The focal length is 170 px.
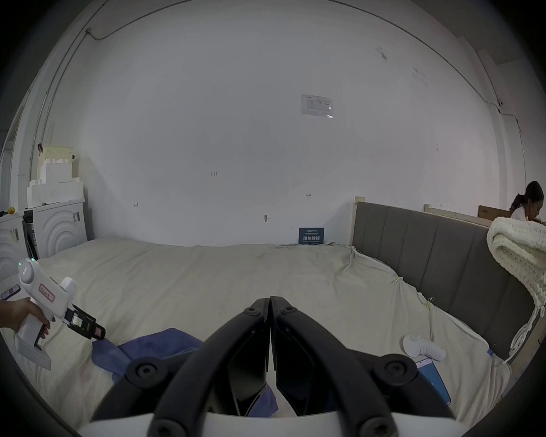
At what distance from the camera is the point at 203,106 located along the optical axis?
979mm

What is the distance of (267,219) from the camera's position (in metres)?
1.129

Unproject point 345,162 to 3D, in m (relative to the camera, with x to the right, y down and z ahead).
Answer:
(0.506, -0.394, 1.105)

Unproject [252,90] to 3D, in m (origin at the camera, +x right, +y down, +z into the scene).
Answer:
(-0.142, -0.877, 0.984)

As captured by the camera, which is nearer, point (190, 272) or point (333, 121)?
point (190, 272)

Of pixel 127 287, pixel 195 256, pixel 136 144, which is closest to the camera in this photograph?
pixel 127 287

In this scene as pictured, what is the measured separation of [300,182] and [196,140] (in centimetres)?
75.4

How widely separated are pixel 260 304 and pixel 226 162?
108.3 cm

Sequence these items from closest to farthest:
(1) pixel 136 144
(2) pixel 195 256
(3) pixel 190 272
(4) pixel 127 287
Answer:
(4) pixel 127 287 → (3) pixel 190 272 → (2) pixel 195 256 → (1) pixel 136 144

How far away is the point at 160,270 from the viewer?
65.9cm

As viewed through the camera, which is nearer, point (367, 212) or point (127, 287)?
point (127, 287)

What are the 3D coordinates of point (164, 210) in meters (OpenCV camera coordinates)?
(-0.756, -0.060, 1.069)

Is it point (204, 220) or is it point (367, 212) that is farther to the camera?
point (204, 220)

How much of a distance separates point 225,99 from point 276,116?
0.378 m

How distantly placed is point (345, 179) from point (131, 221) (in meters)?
1.617

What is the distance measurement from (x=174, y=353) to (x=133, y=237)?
1198 millimetres

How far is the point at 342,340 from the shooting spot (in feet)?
1.123

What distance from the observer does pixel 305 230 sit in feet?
3.798

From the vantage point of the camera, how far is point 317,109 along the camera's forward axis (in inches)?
40.64

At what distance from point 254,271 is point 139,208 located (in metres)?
1.022

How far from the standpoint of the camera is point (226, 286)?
59.7 centimetres

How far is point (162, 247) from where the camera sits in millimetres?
964

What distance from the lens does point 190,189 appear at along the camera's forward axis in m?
1.063
